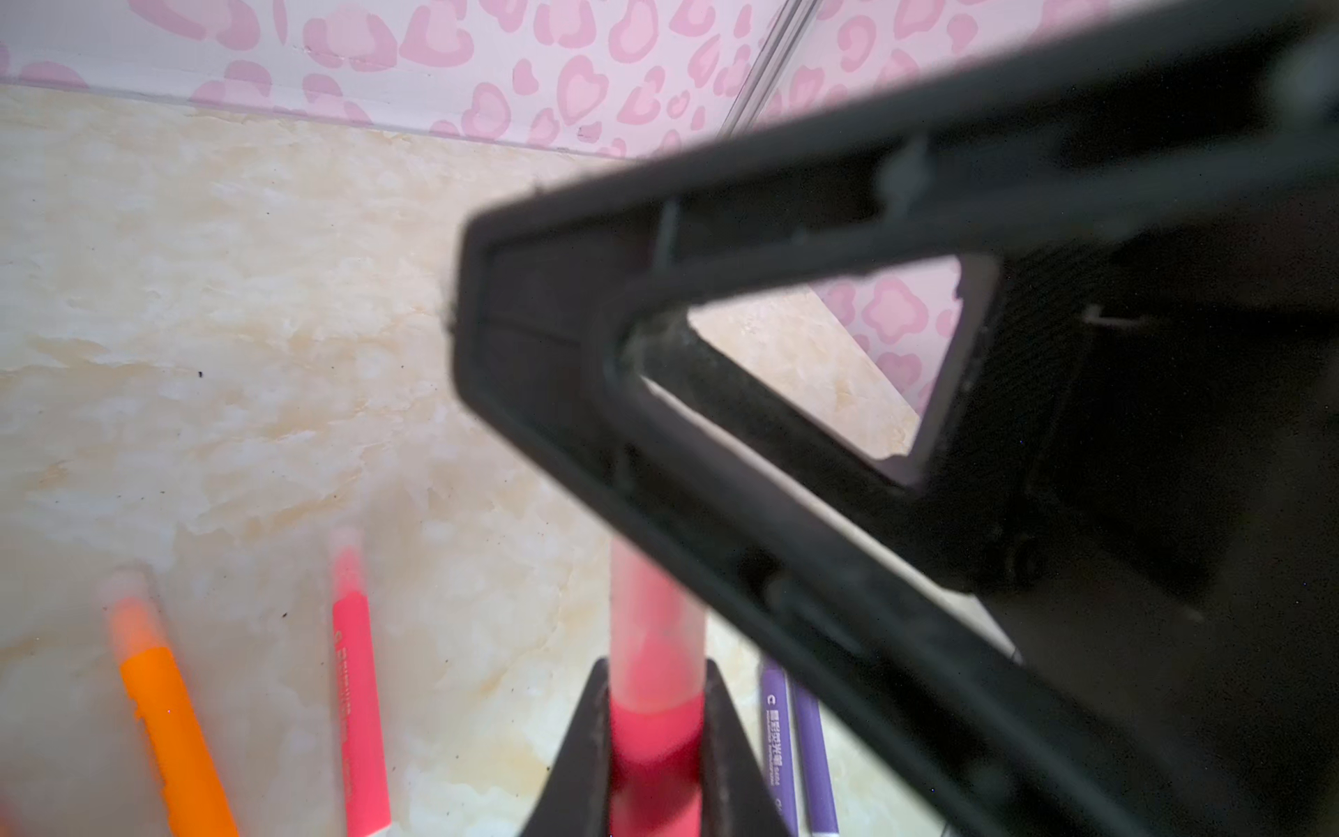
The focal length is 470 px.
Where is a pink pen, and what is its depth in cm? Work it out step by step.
Pixel: (657, 675)
Endpoints: (610, 688), (703, 688)
Apparent span = 703 - 610 = 93 px
Physical span ~ 1.4 cm
Depth = focal length * physical span / apparent span = 470 * 1.4 / 93 = 7.1 cm
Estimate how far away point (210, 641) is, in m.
0.209
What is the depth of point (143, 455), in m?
0.236
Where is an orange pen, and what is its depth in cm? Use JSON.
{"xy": [155, 687], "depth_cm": 18.7}
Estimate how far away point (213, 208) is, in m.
0.330
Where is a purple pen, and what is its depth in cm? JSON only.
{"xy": [778, 751], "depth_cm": 28.9}
